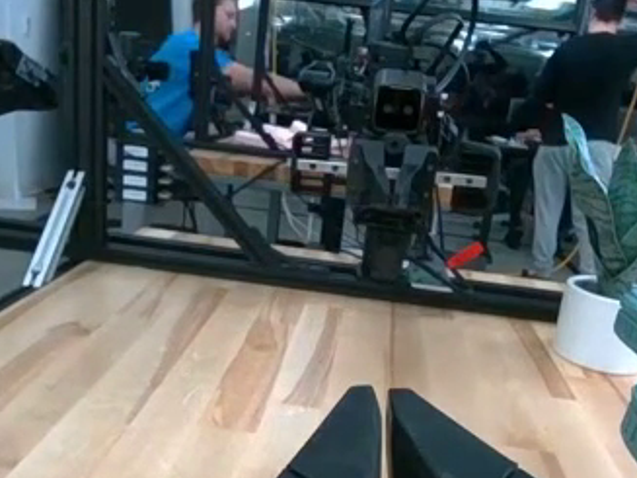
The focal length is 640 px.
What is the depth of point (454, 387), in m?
0.56
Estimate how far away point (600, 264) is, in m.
0.64
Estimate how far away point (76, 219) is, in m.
0.75
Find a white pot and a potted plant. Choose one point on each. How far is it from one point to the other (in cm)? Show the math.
White pot: at (593, 348), depth ≈ 63.2 cm
Potted plant: at (636, 209), depth ≈ 60.1 cm
Offset across the image ≈ 13.6 cm
Depth offset = 63.2 - 60.1 = 3.1 cm
Distance = √(offset across the image² + depth offset²) = √(13.6² + 3.1²) = 13.9 cm
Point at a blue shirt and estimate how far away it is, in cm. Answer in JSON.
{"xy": [172, 96], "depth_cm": 202.5}
